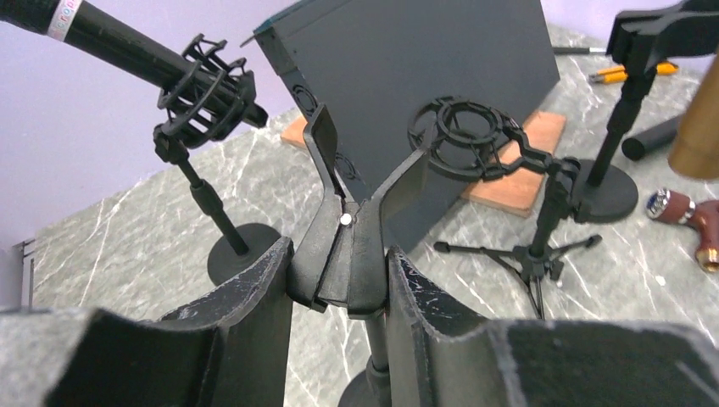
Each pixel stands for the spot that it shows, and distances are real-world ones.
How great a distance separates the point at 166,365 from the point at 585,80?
798 mm

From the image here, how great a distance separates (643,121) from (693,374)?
2.301ft

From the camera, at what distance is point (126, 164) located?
65.1 centimetres

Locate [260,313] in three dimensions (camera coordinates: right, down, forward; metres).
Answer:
(-0.022, 0.025, 0.083)

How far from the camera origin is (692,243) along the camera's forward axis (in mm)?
428

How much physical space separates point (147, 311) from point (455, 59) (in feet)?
1.696

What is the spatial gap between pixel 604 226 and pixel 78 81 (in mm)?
770

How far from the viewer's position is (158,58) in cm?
29.6

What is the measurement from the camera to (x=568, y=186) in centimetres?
27.1

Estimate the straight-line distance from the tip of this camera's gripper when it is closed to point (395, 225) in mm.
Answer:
285

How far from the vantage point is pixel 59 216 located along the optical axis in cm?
63.9

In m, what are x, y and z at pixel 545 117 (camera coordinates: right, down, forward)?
(0.305, -0.144, 0.594)

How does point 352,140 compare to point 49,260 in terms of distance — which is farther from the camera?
point 49,260

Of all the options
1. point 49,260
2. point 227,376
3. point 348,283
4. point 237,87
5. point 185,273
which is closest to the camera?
point 227,376

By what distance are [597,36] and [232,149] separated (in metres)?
0.803

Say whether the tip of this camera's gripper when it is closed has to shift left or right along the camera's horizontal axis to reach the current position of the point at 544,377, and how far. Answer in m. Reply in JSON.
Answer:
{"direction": "right", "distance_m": 0.022}

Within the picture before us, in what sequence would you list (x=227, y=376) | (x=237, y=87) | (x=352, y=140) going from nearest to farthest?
(x=227, y=376) < (x=237, y=87) < (x=352, y=140)

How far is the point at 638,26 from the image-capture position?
326mm

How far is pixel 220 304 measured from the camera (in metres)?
0.083

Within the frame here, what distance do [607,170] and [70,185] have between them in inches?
33.25

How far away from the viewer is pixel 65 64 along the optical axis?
0.527 metres

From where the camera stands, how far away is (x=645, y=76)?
14.04 inches

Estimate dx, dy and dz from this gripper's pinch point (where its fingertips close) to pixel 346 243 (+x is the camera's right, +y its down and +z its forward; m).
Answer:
(0.002, -0.004, -0.021)

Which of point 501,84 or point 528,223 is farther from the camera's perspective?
point 501,84

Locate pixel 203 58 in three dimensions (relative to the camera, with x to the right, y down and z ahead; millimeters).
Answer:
(-146, -139, 344)

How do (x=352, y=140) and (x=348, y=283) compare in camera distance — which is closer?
(x=348, y=283)

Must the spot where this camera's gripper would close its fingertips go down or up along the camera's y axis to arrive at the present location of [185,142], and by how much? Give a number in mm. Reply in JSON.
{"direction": "up", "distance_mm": 74}
